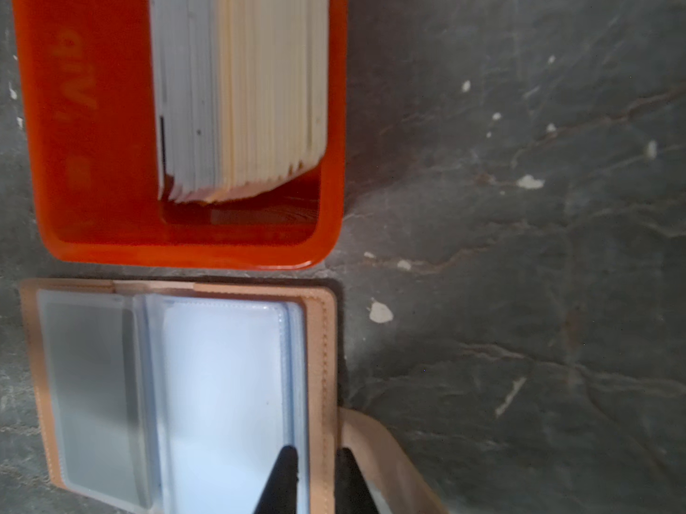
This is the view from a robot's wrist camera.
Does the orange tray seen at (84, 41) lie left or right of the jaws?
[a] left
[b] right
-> a
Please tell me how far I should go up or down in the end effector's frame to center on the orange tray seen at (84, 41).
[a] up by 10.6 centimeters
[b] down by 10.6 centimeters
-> a
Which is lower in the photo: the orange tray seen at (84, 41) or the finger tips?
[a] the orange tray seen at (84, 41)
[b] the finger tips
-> b
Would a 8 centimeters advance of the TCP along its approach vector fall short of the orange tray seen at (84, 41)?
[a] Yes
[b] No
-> b
